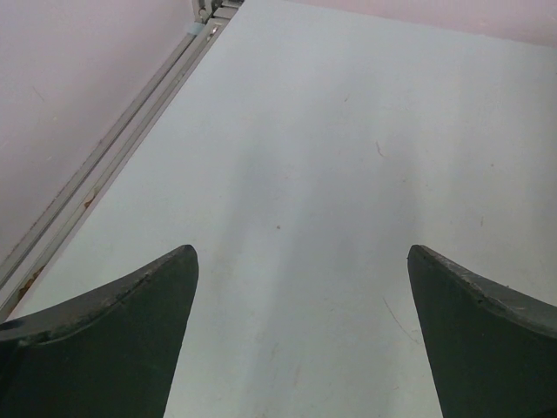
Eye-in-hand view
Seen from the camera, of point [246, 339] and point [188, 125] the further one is point [188, 125].
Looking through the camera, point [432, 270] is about 11.8 cm away.
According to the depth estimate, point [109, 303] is 9.1 cm from the camera.
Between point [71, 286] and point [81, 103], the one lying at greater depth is point [81, 103].
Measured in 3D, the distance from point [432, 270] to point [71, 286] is 24.5 cm.
